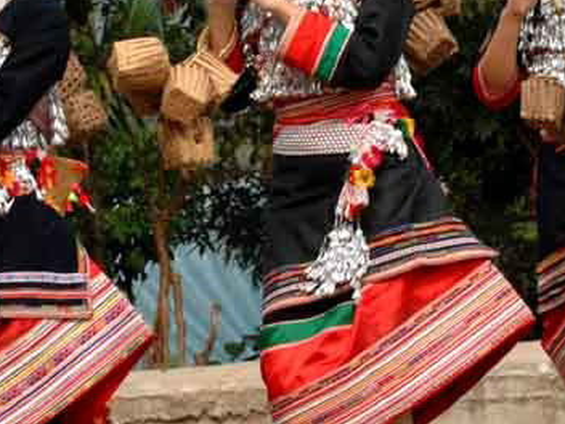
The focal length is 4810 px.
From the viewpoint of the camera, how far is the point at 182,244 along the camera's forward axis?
2953 centimetres

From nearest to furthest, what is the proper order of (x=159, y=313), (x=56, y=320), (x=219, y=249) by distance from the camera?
(x=56, y=320) < (x=159, y=313) < (x=219, y=249)

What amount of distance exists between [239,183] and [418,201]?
17808 millimetres

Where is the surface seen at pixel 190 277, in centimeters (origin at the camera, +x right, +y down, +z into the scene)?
(-62, 44, 3226)

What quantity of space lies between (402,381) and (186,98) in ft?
2.73

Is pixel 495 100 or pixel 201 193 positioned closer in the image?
pixel 495 100

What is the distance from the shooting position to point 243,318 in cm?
3252

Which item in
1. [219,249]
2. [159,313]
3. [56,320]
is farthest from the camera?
[219,249]

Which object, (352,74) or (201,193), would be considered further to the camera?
(201,193)

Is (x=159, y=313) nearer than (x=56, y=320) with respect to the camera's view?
No

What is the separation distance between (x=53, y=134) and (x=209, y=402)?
8286 millimetres

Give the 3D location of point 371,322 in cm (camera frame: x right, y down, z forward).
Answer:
(19, 23, 1006)

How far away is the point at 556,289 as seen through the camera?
37.5ft

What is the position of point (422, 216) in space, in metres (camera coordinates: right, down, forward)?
(0.30, 0.01, 10.28)

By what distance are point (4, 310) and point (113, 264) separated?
16859 millimetres

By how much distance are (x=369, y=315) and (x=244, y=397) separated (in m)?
8.47

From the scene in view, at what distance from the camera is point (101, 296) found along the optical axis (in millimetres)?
9983

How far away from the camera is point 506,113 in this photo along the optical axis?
26.0 metres

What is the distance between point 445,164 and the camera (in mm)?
26670

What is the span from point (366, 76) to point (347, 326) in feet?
1.76

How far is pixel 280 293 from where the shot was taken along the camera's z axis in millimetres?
10272

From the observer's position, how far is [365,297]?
1009 centimetres

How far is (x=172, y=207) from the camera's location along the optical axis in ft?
80.4
